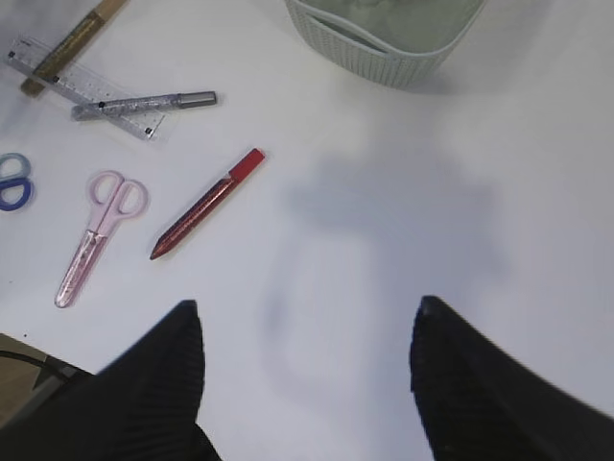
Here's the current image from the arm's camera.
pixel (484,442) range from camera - 7.7 centimeters
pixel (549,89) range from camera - 42.0 centimeters
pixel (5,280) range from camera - 41.2 centimeters
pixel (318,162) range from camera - 41.8 centimeters
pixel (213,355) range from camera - 39.3 centimeters
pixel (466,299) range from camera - 39.3 centimeters
